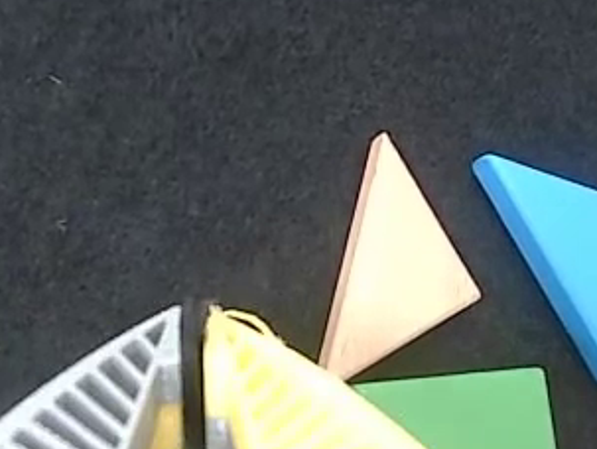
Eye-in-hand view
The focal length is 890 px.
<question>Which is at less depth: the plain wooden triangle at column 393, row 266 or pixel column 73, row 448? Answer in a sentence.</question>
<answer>Comparing the plain wooden triangle at column 393, row 266 with pixel column 73, row 448, the nearer to the camera is pixel column 73, row 448.</answer>
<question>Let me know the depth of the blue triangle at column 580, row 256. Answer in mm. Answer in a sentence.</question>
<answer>From the viewpoint of this photo, the blue triangle at column 580, row 256 is 167 millimetres away.</answer>
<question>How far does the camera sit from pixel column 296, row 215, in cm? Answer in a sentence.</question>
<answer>From the lens, pixel column 296, row 215 is about 16.5 centimetres away.</answer>
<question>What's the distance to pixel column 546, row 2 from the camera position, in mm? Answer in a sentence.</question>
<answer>Pixel column 546, row 2 is at a depth of 185 millimetres.</answer>
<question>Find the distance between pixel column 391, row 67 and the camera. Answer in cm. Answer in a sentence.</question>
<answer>Relative to the camera, pixel column 391, row 67 sits at a depth of 17.5 centimetres.</answer>
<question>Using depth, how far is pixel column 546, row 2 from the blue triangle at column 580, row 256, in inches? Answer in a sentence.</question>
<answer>As the crow flies, pixel column 546, row 2 to the blue triangle at column 580, row 256 is 2.1 inches.</answer>
